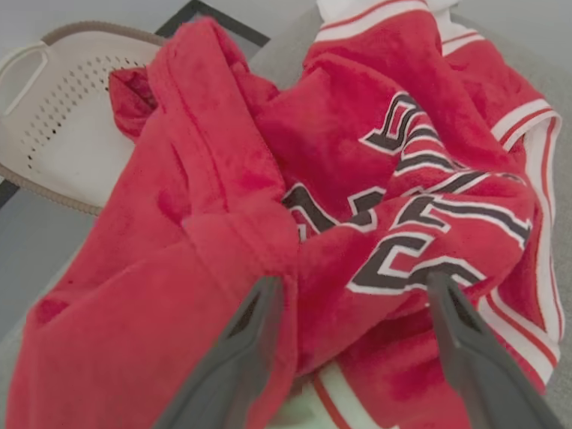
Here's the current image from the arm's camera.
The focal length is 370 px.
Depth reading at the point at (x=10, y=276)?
59.0 cm

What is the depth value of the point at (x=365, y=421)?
12.8 cm

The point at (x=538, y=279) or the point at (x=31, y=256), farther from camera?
the point at (x=31, y=256)

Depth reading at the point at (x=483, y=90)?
22.0 cm

